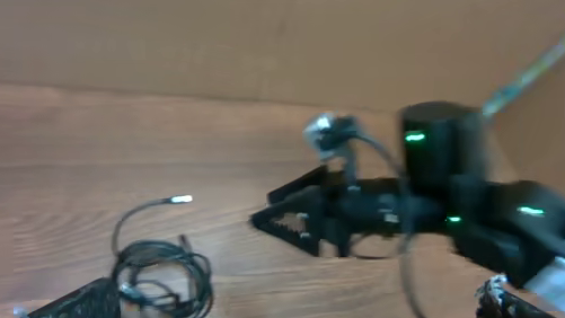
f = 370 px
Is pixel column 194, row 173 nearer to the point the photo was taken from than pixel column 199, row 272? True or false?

false

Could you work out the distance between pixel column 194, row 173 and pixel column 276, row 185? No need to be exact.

Straight line: 0.16 m.

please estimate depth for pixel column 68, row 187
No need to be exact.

The depth is 0.59 m.

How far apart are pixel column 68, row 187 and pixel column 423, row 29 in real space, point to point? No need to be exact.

I get 0.72 m.

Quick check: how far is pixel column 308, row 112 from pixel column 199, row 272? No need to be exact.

Around 0.45 m, point to point.

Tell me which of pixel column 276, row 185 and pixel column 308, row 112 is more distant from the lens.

That would be pixel column 308, row 112.

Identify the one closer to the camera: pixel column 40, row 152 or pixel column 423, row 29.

Pixel column 40, row 152 is closest.

